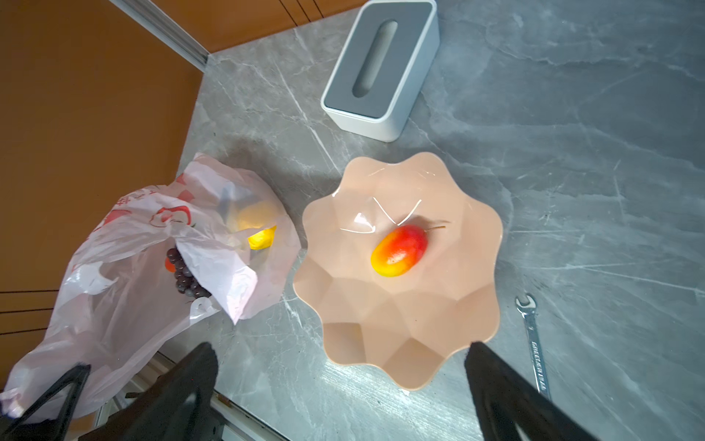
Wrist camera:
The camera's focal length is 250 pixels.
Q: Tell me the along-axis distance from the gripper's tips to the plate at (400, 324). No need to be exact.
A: roughly 16 centimetres
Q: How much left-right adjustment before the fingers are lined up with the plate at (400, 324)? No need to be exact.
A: right 7 centimetres
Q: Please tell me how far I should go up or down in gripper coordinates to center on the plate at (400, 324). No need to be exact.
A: down 17 centimetres
